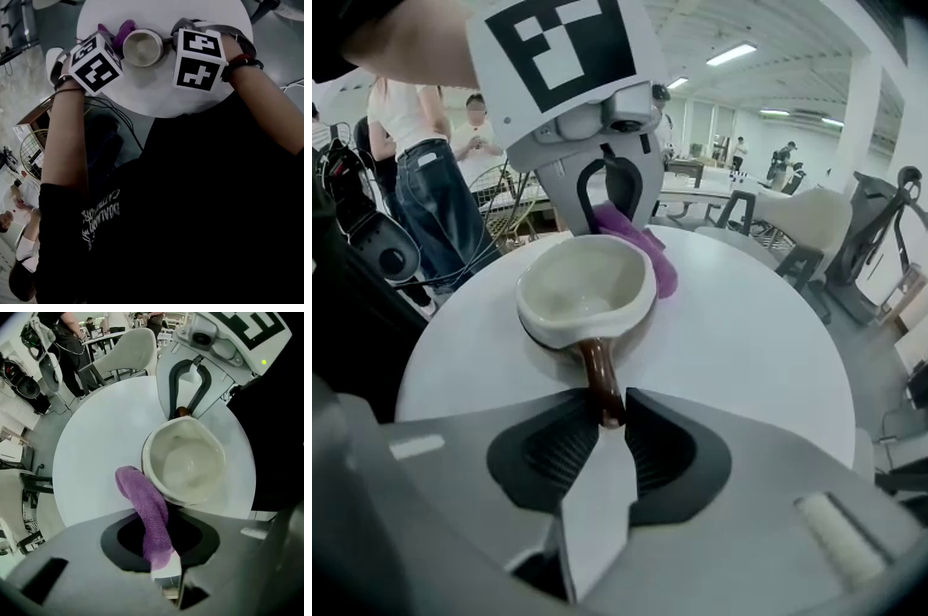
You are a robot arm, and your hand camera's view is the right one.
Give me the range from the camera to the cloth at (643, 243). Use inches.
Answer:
6.1 inches
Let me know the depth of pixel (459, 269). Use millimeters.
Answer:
712 millimeters
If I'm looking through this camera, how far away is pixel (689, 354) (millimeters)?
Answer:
155 millimeters
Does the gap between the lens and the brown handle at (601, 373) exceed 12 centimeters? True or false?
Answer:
false
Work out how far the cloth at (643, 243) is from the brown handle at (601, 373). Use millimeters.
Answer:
114 millimeters
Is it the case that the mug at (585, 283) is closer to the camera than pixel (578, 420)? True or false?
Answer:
false
